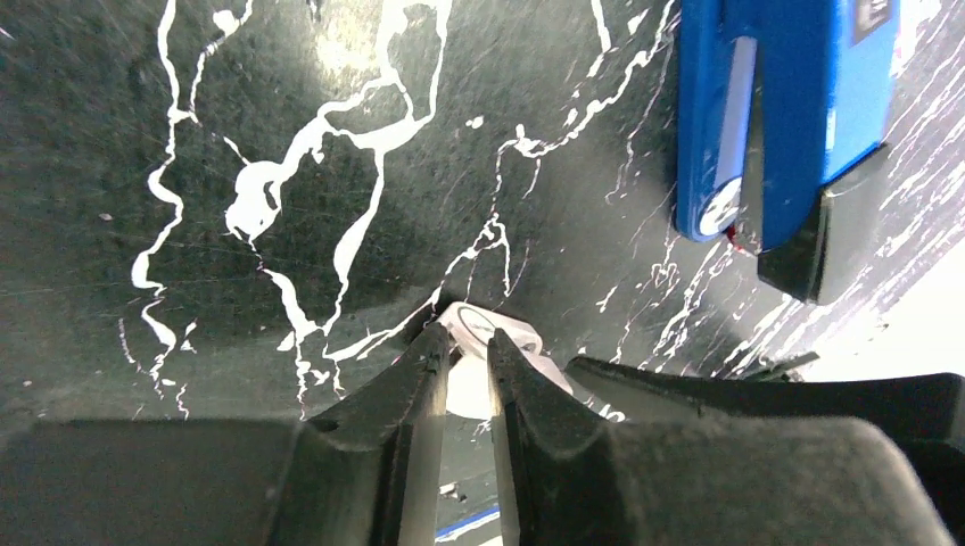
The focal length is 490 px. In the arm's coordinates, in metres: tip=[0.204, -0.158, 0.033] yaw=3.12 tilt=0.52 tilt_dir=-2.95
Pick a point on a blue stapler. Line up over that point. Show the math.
Blue stapler: pixel (785, 59)
Spot straight below the gripper: (435, 292)
Gap right in the picture ≈ 0.085 m
Gap up in the picture ≈ 0.072 m
Picture right, in the arm's axes = (cos(yaw), sin(yaw)) = (cos(3.12), sin(3.12)) = (-1.000, 0.022)
Picture up, in the arm's axes = (-sin(yaw), cos(yaw)) = (-0.022, -1.000)
Move = gap right · picture right + gap up · picture up = 0.085 · (-1.000, 0.022) + 0.072 · (-0.022, -1.000) = (-0.087, -0.070) m
Goal = tip + move = (0.204, -0.158) + (-0.087, -0.070) = (0.117, -0.228) m
Length of the move = √((-0.087)² + (-0.070)²) = 0.112 m
Lined up before the move (within 0.02 m)? 0.112 ≥ 0.02, so no
